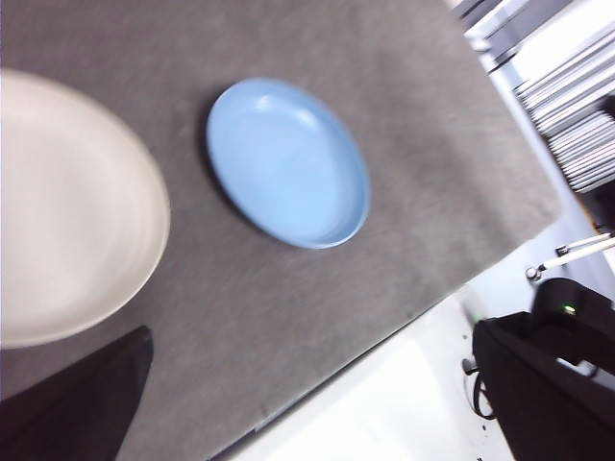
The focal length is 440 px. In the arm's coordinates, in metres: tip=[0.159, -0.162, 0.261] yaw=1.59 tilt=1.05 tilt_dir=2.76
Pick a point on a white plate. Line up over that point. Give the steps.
White plate: pixel (66, 212)
Spot straight below the gripper: (115, 438)
Error right in the picture ≈ -0.072 m
Error up in the picture ≈ 0.148 m
Picture right, in the arm's axes = (cos(yaw), sin(yaw)) = (cos(1.59), sin(1.59)) = (-0.019, 1.000)
Picture up, in the arm's axes = (-sin(yaw), cos(yaw)) = (-1.000, -0.019)
Move = error right × picture right + error up × picture up = -0.072 × (-0.019, 1.000) + 0.148 × (-1.000, -0.019) = (-0.147, -0.075) m
Goal = tip + move = (0.159, -0.162) + (-0.147, -0.075) = (0.012, -0.237) m
Length of the move = √((-0.147)² + (-0.075)²) = 0.165 m
Lined up before moving (within 0.02 m)? 0.165 ≥ 0.02, so no
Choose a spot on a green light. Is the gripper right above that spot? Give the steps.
Green light: pixel (570, 310)
Spot straight below the gripper: (115, 438)
Error right in the picture ≈ 0.405 m
Error up in the picture ≈ 0.136 m
Picture right, in the arm's axes = (cos(yaw), sin(yaw)) = (cos(1.59), sin(1.59)) = (-0.019, 1.000)
Picture up, in the arm's axes = (-sin(yaw), cos(yaw)) = (-1.000, -0.019)
Move = error right × picture right + error up × picture up = 0.405 × (-0.019, 1.000) + 0.136 × (-1.000, -0.019) = (-0.144, 0.402) m
Goal = tip + move = (0.159, -0.162) + (-0.144, 0.402) = (0.015, 0.240) m
Length of the move = √((-0.144)² + 0.402²) = 0.427 m
Lined up (within 0.02 m)? 0.427 ≥ 0.02, so no
